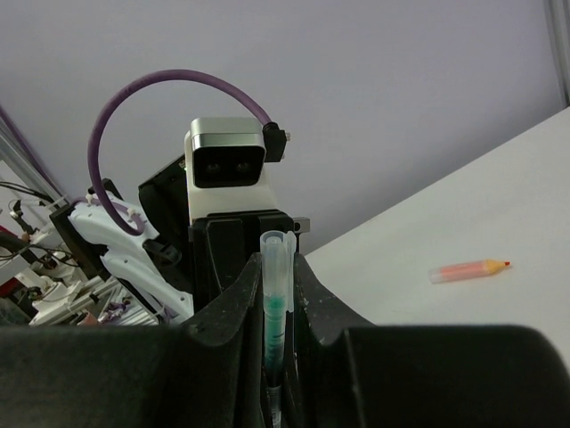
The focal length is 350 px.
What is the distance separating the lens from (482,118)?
73.9 centimetres

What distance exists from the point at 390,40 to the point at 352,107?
0.455 ft

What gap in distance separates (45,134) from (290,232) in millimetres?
660

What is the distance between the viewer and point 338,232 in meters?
0.805

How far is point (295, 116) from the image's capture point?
2.267 ft

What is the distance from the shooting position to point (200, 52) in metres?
0.626

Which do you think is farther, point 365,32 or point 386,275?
point 365,32

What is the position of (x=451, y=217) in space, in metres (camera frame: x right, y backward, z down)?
(0.293, -0.602, 0.004)

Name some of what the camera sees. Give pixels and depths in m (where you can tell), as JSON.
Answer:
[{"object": "orange-ended pen", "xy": [468, 271], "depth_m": 0.476}, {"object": "clear pen cap", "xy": [277, 258]}]

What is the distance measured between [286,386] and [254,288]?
9.3cm

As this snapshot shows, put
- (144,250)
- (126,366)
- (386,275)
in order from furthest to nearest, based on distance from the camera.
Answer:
(386,275)
(144,250)
(126,366)

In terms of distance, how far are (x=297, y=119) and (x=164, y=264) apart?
1.469ft

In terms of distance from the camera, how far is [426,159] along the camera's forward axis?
2.495ft

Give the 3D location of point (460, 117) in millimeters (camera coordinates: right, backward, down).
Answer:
(376, -732, -207)

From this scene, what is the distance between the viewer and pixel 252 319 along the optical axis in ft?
0.278

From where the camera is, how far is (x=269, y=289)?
14.1 cm

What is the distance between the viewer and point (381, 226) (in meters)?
0.693

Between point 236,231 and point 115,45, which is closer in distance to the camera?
point 236,231
